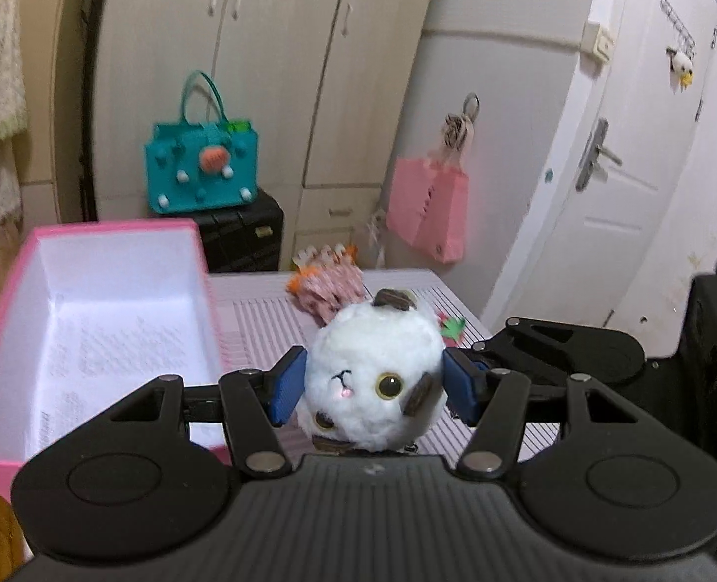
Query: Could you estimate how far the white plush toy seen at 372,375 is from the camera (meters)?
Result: 0.145
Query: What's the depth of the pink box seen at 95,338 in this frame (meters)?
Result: 0.338
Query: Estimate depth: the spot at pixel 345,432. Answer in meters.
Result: 0.143
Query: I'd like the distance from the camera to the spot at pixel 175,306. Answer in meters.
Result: 0.416
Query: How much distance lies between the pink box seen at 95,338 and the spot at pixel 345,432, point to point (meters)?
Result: 0.349
